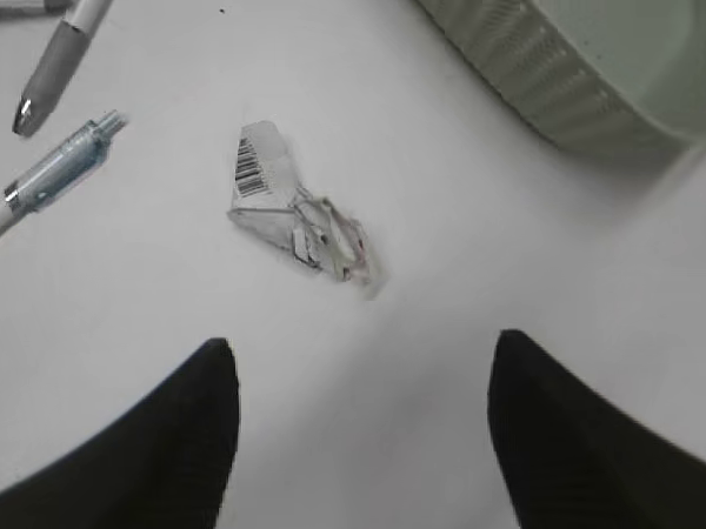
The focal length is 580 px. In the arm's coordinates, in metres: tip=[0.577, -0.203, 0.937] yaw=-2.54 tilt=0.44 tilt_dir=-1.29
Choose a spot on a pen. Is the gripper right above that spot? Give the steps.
Pen: at (78, 28)
Where the gripper would land: (313, 311)
Error right in the picture ~ -0.101 m
Error up in the picture ~ 0.128 m
Picture right, in the arm's axes = (cos(yaw), sin(yaw)) = (cos(-2.54), sin(-2.54)) = (-0.824, -0.566)
Picture up, in the arm's axes = (-sin(yaw), cos(yaw)) = (0.566, -0.824)
Move = error right * picture right + error up * picture up = -0.101 * (-0.824, -0.566) + 0.128 * (0.566, -0.824) = (0.156, -0.048) m
Goal = tip + move = (0.577, -0.203) + (0.156, -0.048) = (0.733, -0.251) m
Distance to move = sqrt(0.156**2 + (-0.048)**2) = 0.163 m
Lined up (within 0.02 m)? 0.163 >= 0.02, so no
